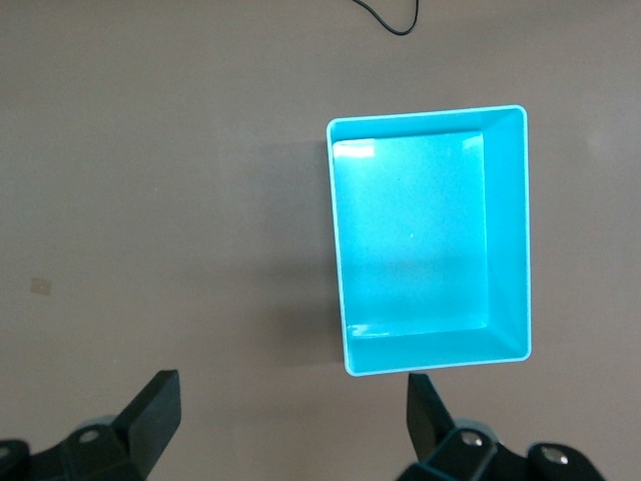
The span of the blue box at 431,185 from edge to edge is 256 millimeters.
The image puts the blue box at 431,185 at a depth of 567 millimeters.
